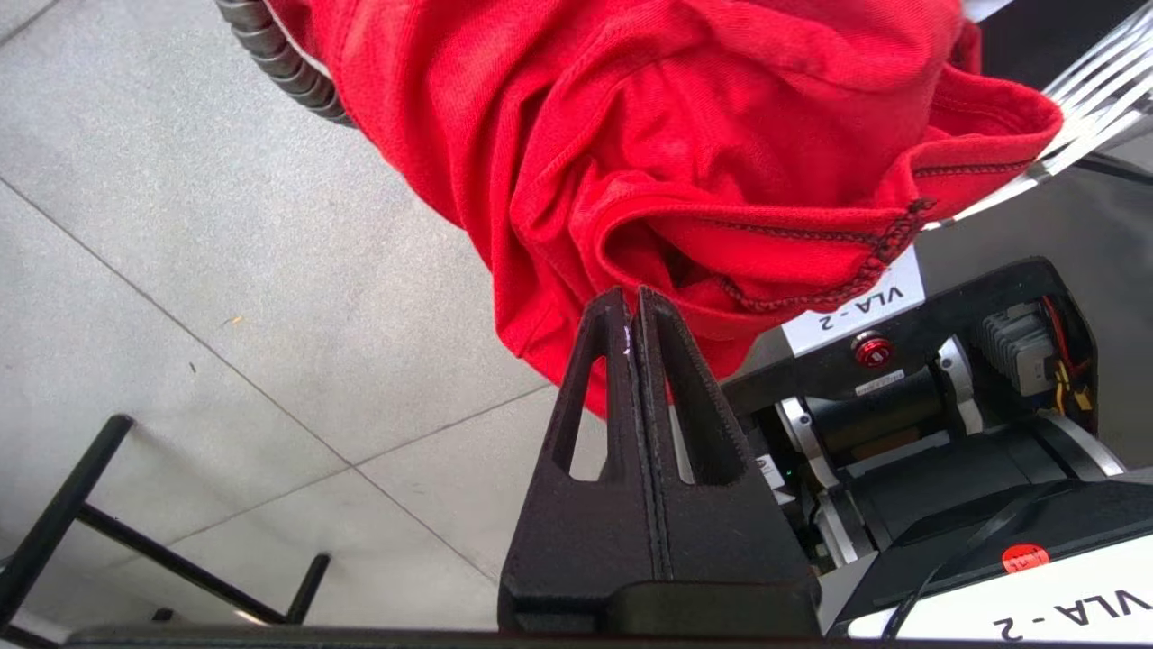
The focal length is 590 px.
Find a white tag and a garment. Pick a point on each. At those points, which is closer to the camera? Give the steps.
White tag: pixel (894, 296), depth ≈ 41.0 cm
Garment: pixel (710, 150), depth ≈ 13.8 cm
Compare the depths: 13.8 < 41.0
Answer: garment
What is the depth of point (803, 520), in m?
0.642
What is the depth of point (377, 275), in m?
0.666
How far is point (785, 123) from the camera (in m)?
0.140
